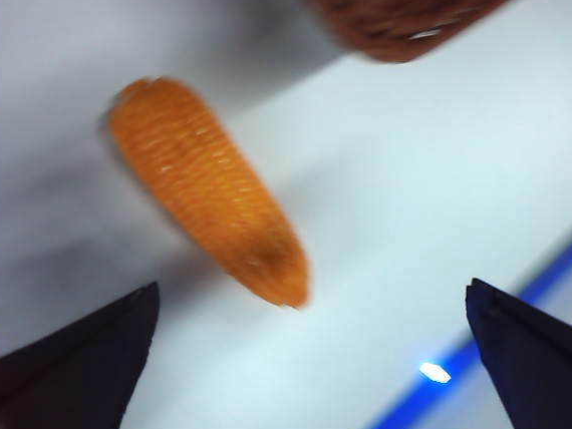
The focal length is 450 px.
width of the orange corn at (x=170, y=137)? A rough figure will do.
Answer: 4 cm.
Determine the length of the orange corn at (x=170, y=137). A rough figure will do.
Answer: 13 cm.
